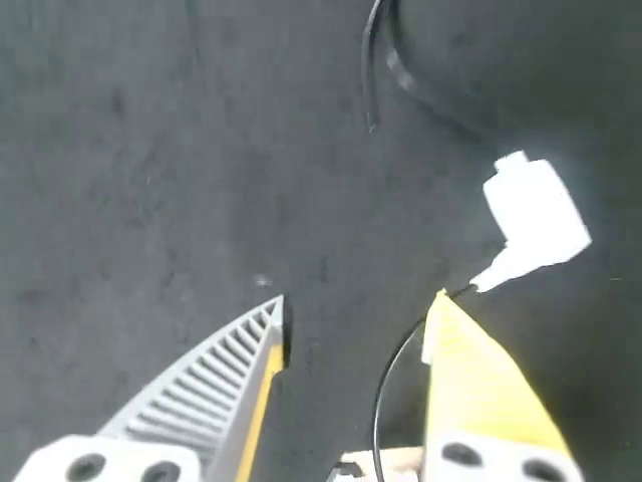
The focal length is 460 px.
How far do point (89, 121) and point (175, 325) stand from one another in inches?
4.90

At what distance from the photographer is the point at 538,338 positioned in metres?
0.254

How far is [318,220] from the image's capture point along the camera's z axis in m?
0.253

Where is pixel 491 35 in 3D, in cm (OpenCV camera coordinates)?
(9.2, -10.2, 23.3)

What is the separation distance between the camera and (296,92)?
244mm

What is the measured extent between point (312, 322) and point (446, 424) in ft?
0.596

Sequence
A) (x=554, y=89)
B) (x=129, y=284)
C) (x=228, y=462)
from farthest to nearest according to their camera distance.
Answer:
1. (x=129, y=284)
2. (x=554, y=89)
3. (x=228, y=462)

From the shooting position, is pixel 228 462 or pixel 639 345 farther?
pixel 639 345

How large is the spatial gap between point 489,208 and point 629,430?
0.500ft

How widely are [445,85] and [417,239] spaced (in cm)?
8.2

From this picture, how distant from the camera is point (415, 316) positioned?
25.7 centimetres

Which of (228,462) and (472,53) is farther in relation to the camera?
(472,53)

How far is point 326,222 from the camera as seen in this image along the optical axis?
0.829 ft

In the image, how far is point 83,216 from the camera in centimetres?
26.1

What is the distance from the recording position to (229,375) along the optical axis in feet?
0.315

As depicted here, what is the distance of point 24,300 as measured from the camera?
271 millimetres

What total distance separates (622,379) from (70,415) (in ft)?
1.060

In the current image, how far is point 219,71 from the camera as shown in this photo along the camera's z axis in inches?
9.64

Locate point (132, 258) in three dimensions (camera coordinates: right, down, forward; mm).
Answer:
(-102, 13, 263)

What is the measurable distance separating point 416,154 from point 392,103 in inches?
1.15

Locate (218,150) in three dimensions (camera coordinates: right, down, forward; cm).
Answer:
(-5.1, -4.7, 25.1)

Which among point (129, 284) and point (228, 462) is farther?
point (129, 284)

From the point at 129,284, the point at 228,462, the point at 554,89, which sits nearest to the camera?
the point at 228,462
